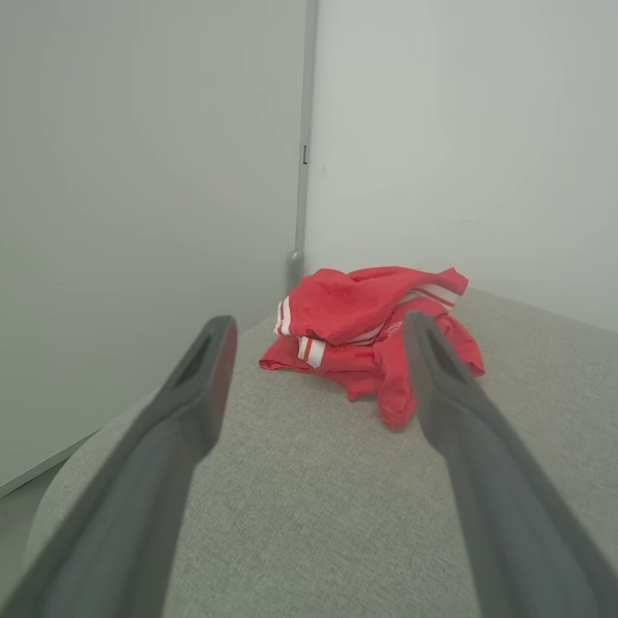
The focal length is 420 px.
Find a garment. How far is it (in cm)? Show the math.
Location: (343, 310)
Opposite edges: (352, 400), (413, 269)
Span in the image = sqrt((413 - 352)^2 + (400 - 269)^2) = 145 px
Physical span: about 12.1 cm
Depth = focal length * physical span / span in the image = 420 * 12.1 / 145 = 35.0 cm
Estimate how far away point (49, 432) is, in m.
0.571
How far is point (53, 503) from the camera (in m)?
0.283
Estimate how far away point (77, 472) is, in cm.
30.2
